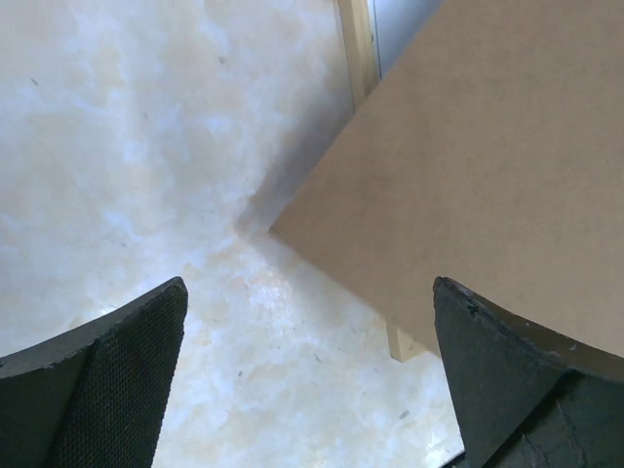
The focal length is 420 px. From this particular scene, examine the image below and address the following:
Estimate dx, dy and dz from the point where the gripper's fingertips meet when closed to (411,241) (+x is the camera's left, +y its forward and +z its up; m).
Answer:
(-0.060, 0.102, 0.015)

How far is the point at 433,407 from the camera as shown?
0.405 metres

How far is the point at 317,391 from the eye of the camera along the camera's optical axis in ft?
1.100

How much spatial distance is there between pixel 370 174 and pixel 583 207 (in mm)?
118

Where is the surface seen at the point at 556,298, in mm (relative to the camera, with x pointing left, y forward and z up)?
(-132, 227, -35)

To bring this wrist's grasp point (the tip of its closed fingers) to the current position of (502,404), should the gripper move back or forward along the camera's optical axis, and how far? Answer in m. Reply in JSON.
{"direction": "back", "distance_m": 0.054}

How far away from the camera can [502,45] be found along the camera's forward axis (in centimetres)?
24.7

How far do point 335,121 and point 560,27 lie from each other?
154mm

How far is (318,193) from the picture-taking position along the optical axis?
265 millimetres

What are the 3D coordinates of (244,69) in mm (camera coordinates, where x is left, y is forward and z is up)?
(46, 286, 112)

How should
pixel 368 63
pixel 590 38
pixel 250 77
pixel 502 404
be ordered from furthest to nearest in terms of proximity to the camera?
pixel 368 63 → pixel 250 77 → pixel 590 38 → pixel 502 404

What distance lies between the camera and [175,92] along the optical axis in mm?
264

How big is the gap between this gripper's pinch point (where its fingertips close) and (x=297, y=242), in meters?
0.118

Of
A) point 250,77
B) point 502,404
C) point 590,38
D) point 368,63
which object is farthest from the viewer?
point 368,63

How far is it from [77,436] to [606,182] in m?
0.257

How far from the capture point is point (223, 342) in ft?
0.961

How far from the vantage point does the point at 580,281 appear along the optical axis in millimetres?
224

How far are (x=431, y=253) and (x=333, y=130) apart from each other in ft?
0.430

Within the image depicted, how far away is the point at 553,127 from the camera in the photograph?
0.234m

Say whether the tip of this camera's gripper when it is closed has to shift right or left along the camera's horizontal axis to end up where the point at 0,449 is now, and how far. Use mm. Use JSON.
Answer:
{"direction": "left", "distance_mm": 44}

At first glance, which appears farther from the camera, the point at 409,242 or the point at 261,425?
the point at 261,425

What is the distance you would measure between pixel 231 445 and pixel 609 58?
0.340 m

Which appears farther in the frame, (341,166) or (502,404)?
(341,166)

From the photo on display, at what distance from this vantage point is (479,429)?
10.8 centimetres

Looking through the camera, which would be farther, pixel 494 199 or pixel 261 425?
pixel 261 425

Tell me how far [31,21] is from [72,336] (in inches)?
8.43

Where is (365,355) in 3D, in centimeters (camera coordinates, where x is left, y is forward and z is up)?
(-4.5, 35.8, -10.3)
